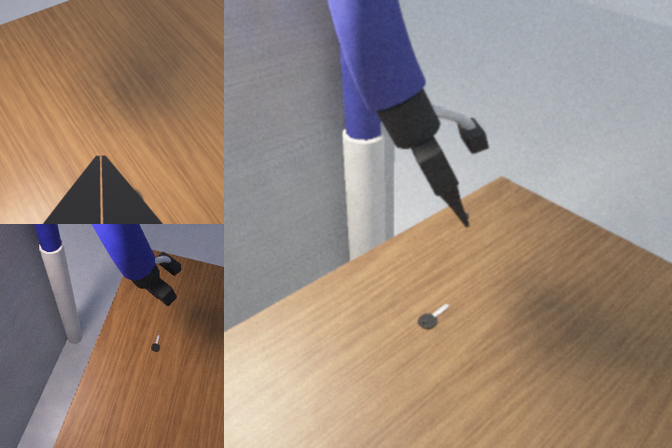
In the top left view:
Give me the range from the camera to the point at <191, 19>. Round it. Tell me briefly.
The camera is 36 cm from the point at <191, 19>.

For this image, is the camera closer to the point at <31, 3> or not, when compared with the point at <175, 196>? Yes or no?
no

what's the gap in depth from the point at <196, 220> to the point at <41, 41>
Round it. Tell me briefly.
Depth difference is 4 cm.

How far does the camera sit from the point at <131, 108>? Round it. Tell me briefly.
Around 26 cm.

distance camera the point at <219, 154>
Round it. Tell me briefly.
27 cm from the camera.

